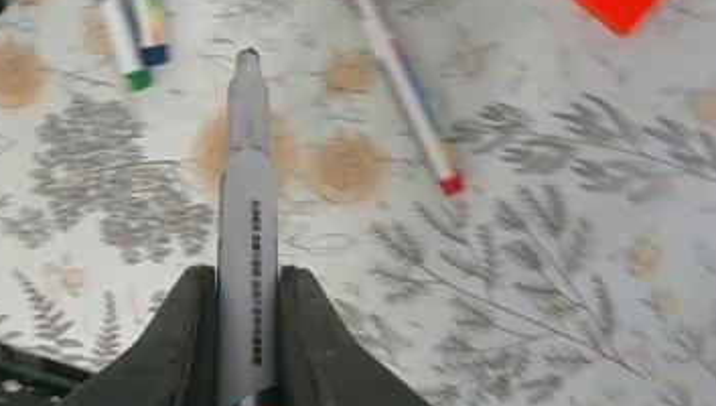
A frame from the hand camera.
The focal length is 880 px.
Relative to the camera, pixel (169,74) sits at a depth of 35.4 centimeters.
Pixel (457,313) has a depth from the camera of 36.2 centimeters.
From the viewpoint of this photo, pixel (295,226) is 36.0 centimeters away.
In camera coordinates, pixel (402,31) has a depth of 34.7 centimeters.
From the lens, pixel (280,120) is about 35.4 centimeters away.
